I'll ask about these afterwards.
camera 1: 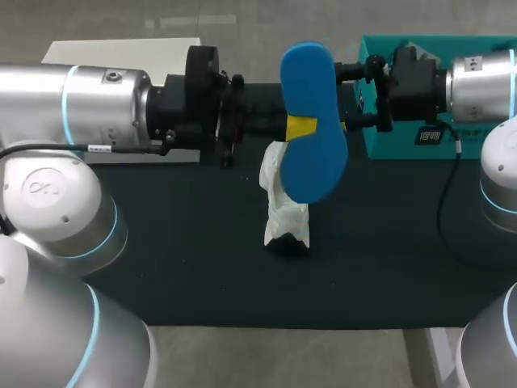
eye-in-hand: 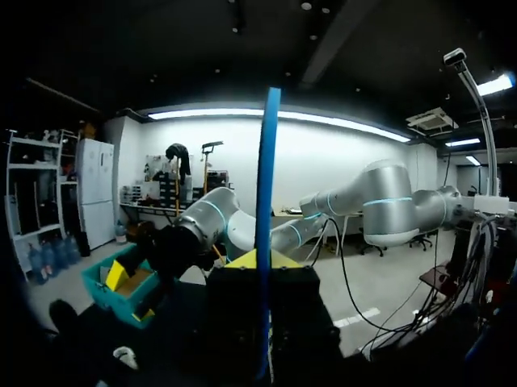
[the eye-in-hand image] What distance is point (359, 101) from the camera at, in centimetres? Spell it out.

Two hundred ninety centimetres.

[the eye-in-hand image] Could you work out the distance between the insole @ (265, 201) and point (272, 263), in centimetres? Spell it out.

Four centimetres.

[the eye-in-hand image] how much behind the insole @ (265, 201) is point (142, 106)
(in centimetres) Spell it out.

Two hundred sixty-seven centimetres.

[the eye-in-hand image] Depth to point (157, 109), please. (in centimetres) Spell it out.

Two hundred seventy-nine centimetres.

